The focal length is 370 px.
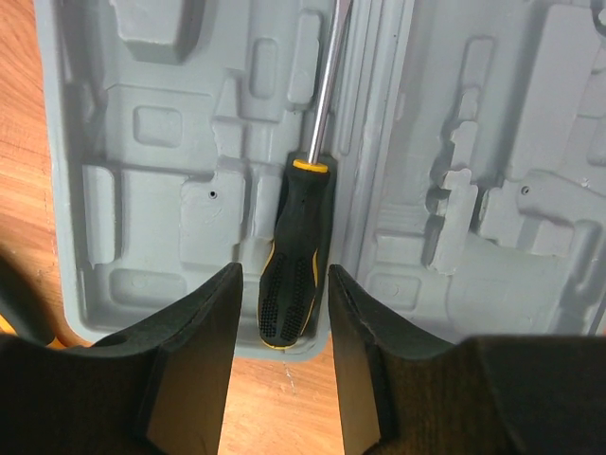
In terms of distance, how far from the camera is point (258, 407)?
0.700 feet

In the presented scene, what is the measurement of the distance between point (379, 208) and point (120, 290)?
0.424 feet

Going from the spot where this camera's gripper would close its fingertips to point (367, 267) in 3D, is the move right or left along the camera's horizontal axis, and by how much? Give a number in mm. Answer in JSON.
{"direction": "right", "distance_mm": 37}

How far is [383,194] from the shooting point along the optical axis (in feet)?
0.562

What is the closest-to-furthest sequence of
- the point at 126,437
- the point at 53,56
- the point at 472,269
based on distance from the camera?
1. the point at 126,437
2. the point at 53,56
3. the point at 472,269

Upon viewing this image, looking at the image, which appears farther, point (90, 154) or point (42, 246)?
point (42, 246)

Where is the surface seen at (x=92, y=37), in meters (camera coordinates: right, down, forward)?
(-0.087, -0.078, 0.152)

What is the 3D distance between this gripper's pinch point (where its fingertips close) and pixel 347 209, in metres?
0.038

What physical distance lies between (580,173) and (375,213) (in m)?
0.098

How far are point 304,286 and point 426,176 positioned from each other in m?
0.079

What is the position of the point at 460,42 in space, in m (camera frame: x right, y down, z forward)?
(0.069, -0.079, 0.157)

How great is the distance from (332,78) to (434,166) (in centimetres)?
6.4

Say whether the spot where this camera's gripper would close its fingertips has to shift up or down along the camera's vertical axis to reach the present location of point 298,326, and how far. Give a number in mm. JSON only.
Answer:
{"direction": "down", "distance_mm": 24}

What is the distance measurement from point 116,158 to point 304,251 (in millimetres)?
95

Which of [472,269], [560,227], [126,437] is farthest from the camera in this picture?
[472,269]

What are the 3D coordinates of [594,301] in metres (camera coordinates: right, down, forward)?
(0.145, 0.038, 0.179)

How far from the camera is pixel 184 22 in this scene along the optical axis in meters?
0.144

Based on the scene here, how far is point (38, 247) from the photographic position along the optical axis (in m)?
0.181

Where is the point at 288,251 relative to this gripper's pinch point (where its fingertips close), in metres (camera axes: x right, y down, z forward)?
(0.002, -0.009, 0.003)

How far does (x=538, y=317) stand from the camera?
0.624 feet

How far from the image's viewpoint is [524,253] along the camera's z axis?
0.177 meters

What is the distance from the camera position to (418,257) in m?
0.179

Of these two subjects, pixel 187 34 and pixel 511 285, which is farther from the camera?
pixel 511 285

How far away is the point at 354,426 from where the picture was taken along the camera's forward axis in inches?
3.27

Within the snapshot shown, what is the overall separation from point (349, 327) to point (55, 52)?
0.151m

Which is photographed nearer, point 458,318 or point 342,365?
point 342,365

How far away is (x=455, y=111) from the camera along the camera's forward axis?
165 mm
